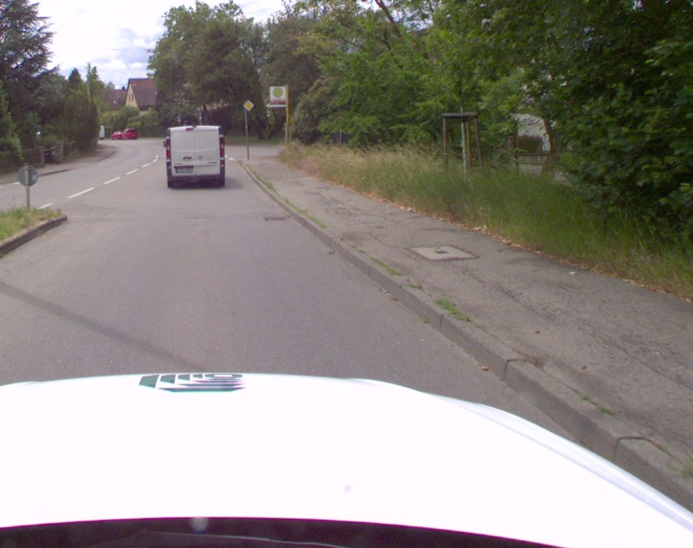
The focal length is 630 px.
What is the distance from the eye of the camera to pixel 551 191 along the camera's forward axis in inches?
339

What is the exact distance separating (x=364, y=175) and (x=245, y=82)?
4180cm

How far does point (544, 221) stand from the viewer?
7.85 metres

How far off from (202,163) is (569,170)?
12.5m

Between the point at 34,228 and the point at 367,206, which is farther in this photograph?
the point at 367,206

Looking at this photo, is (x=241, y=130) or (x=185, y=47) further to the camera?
(x=241, y=130)

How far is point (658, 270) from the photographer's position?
6.16m

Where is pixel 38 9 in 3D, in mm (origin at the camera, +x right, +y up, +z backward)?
(-22104, 18491, -39787)

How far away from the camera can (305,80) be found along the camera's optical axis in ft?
117

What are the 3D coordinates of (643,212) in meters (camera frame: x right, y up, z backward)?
(3.08, 0.76, -7.94)

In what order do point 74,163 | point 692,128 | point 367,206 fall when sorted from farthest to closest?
point 74,163 → point 367,206 → point 692,128

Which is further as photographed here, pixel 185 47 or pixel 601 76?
pixel 185 47

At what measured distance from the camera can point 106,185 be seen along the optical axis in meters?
19.5

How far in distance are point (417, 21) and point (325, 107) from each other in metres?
5.23

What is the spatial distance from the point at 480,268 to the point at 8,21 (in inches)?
1703

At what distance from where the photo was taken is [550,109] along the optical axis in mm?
8242

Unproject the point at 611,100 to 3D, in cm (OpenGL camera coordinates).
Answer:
(292, 202, -798)

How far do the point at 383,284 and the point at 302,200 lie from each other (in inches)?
287

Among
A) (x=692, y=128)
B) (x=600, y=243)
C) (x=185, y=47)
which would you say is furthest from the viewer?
(x=185, y=47)

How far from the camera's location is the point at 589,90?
7.83 m

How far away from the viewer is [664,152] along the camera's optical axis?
682 centimetres

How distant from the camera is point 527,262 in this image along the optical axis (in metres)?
7.00

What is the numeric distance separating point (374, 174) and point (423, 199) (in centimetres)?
340
